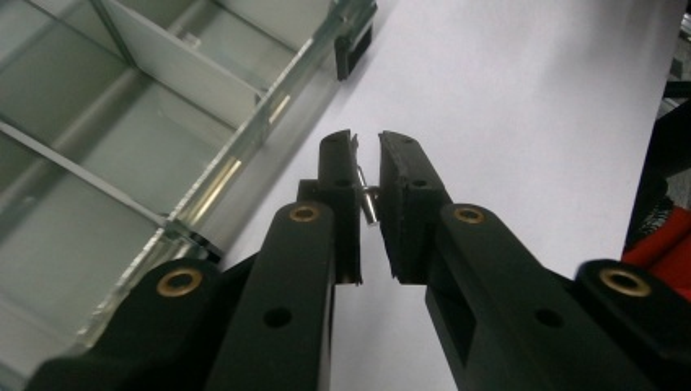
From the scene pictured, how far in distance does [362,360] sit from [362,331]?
1.1 cm

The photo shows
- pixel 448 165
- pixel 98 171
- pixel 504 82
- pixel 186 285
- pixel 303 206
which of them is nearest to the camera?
pixel 186 285

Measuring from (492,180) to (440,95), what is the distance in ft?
0.164

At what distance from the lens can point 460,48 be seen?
0.627 ft

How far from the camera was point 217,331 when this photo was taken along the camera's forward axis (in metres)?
0.062

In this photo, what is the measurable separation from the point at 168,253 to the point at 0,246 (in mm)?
72

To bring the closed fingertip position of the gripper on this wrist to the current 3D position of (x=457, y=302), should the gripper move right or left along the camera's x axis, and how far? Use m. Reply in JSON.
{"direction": "right", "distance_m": 0.021}

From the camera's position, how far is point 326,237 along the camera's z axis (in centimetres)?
7.2

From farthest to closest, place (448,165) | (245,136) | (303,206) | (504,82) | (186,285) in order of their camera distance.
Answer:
(504,82) > (448,165) > (245,136) > (303,206) > (186,285)

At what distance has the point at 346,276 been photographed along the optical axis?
91 mm

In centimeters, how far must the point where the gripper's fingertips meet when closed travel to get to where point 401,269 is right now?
3.0

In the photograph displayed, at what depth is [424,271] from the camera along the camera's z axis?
92 millimetres

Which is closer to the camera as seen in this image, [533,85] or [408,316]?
[408,316]

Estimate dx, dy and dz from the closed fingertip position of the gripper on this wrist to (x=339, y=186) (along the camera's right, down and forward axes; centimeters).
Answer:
(-0.6, 0.2, -2.0)

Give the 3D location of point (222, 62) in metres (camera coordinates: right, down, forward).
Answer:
(-0.055, -0.060, 0.158)

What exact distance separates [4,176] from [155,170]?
4.7 centimetres

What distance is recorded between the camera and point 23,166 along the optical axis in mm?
126

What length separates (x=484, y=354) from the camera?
0.061 metres

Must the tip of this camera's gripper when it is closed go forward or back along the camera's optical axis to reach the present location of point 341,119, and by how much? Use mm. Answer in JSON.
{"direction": "forward", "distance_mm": 56}

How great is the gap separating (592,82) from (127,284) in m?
0.250

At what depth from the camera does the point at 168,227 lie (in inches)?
3.85

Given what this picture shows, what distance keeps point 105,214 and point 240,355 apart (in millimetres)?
114

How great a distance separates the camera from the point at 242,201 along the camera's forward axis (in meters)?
0.144

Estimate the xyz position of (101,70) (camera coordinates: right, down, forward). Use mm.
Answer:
(-93, -47, 133)

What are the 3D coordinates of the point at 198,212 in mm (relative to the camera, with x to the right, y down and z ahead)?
(-45, 5, 107)

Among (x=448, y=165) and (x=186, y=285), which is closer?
(x=186, y=285)

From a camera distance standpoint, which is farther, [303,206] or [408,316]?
[408,316]
